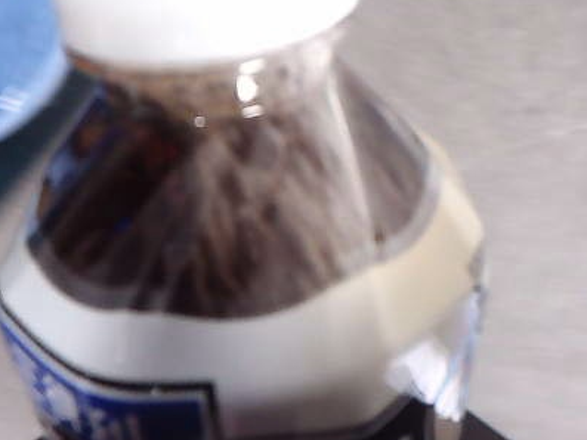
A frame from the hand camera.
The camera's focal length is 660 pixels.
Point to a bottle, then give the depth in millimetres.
x=243, y=331, 63 mm

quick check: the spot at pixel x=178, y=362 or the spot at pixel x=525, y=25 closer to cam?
spot at pixel x=178, y=362

